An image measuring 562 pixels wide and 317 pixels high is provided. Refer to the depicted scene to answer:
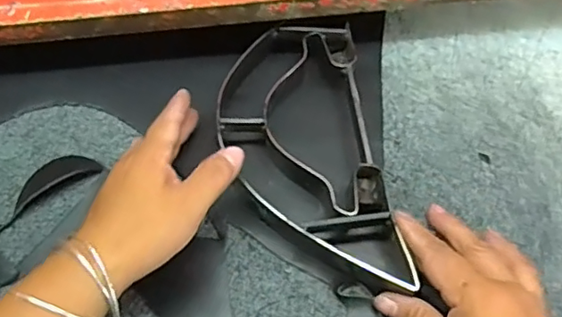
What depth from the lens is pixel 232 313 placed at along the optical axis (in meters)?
0.391

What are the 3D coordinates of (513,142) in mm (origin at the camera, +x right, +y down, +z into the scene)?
(181, -13, 463)

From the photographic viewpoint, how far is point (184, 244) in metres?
0.355

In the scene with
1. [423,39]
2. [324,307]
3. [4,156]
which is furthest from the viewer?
[423,39]

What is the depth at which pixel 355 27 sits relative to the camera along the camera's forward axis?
0.507 meters

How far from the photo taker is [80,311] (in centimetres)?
32.1

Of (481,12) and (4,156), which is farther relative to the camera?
(481,12)

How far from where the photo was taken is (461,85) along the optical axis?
487 mm

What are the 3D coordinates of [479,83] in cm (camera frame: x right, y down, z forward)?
(16.5, -6.3, 48.8)

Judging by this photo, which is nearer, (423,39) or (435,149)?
(435,149)

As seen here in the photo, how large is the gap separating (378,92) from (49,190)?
0.278 m

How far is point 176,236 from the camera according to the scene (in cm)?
34.9

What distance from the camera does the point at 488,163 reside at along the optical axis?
45.2 centimetres

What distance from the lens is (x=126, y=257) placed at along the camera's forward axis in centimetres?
33.3

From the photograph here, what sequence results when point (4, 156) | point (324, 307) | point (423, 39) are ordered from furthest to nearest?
point (423, 39) > point (4, 156) > point (324, 307)

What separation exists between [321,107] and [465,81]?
12.2cm

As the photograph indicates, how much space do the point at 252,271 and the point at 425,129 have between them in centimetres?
18.0

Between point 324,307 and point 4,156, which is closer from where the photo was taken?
point 324,307

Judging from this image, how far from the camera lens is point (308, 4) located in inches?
17.73

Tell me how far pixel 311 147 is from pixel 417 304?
6.10 inches

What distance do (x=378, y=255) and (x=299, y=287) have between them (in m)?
0.061

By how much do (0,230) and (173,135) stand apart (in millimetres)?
152

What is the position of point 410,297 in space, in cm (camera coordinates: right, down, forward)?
(8.2, 8.8, 37.8)
